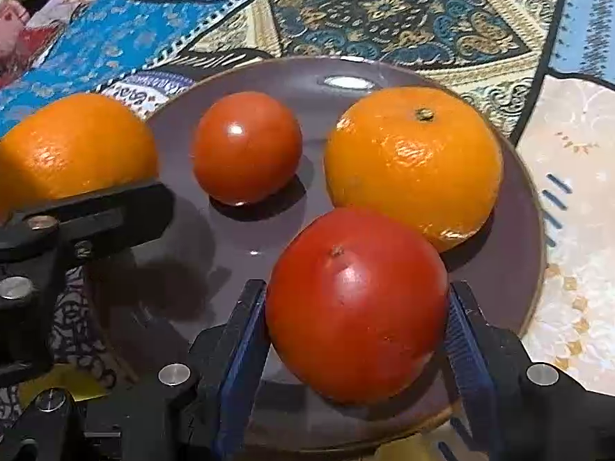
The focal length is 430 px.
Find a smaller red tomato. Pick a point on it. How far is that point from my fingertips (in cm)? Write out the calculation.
Where the fingertips would meet: pixel (357, 307), depth ≈ 12.9 cm
Smaller red tomato: pixel (246, 147), depth ≈ 16.1 cm
Forward = object depth - fingertip depth = 16.1 - 12.9 = 3.2 cm
Right of the fingertips ≈ -4.2 cm
Down from the fingertips ≈ -5.2 cm
Distance = sqrt(forward^2 + right^2 + down^2) = sqrt(3.2^2 + (-4.2)^2 + (-5.2)^2) = 7.4 cm
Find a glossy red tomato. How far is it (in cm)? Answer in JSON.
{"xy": [356, 306], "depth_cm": 9.1}
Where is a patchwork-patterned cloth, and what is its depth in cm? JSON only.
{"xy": [611, 145], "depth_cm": 19.1}
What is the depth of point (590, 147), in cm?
19.4
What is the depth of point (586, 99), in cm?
21.5
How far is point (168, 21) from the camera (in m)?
0.346
